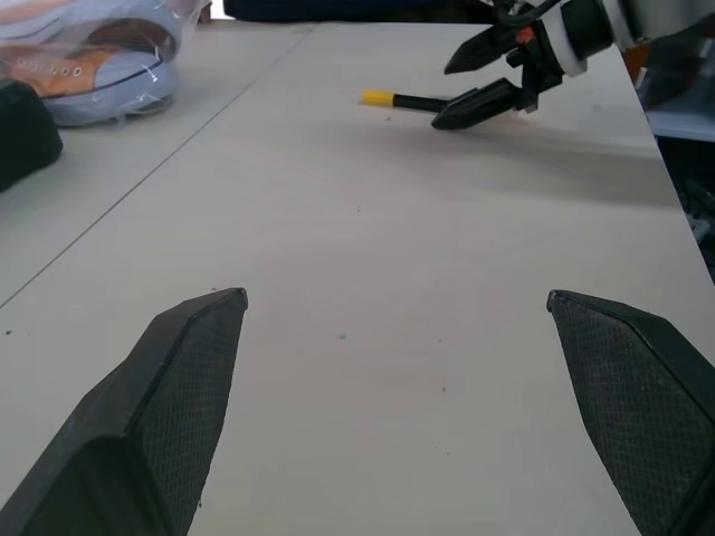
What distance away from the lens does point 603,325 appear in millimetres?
81

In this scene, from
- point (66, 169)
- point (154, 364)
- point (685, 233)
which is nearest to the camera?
point (154, 364)

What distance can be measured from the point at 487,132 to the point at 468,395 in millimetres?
262

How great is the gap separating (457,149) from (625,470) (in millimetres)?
317

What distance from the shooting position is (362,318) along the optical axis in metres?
0.229

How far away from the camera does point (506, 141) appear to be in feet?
1.208

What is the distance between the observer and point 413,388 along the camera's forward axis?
0.650 ft

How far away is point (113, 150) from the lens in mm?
387

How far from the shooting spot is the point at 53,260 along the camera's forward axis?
281 millimetres

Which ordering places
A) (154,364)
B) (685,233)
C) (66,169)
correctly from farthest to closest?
1. (66,169)
2. (685,233)
3. (154,364)

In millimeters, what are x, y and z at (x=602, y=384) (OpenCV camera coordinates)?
(46, 22, 82)

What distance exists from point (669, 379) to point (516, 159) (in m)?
0.310

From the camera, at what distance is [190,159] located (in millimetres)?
369

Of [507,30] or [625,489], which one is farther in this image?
[507,30]

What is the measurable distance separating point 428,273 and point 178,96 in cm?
37.3

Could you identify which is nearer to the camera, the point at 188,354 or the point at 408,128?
the point at 188,354

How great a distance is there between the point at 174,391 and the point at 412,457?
13.1 centimetres

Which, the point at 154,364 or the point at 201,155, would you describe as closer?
the point at 154,364

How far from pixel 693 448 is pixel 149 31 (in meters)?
0.513

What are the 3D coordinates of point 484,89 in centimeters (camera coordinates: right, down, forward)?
(10.4, -14.7, 36.1)

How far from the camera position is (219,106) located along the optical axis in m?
0.448

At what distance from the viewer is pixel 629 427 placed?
0.073 metres

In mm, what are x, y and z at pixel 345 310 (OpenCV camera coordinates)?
(-6, 22, 233)
